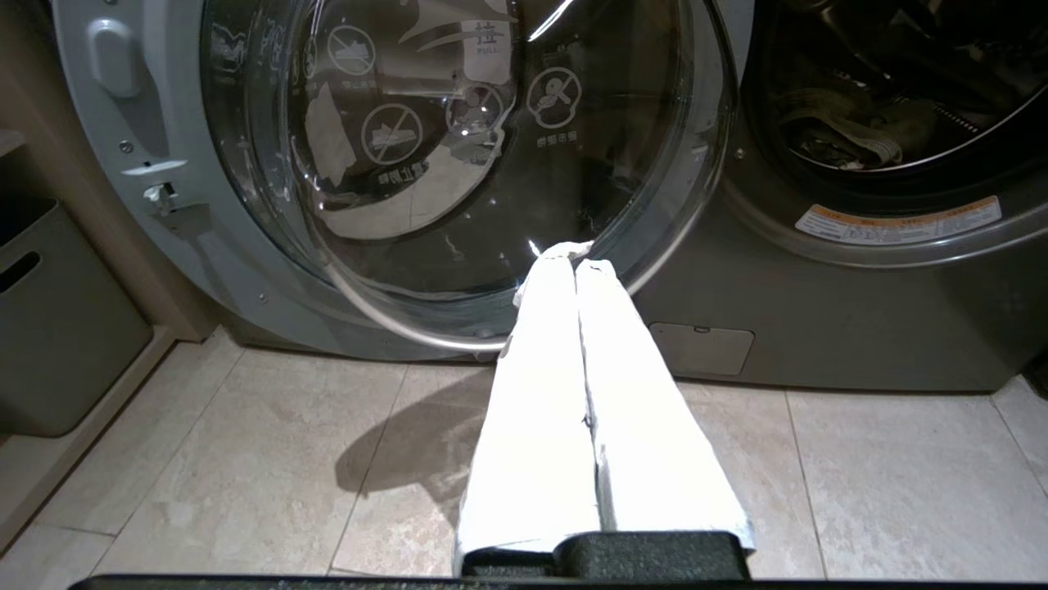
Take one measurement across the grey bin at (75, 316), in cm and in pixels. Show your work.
Physical span: about 31.8 cm
Endpoints: (75, 227), (75, 425)
Span in pixels = 425 - 227 = 198 px
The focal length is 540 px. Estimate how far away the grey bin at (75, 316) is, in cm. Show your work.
Distance from the camera = focal length * physical span / span in pixels = 540 * 31.8 / 198 = 86.7 cm
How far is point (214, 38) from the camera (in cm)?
32.3
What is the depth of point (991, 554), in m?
0.719
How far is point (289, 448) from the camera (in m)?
0.867
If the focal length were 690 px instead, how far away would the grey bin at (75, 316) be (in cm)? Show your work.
Distance from the camera = focal length * physical span / span in pixels = 690 * 31.8 / 198 = 110.8 cm
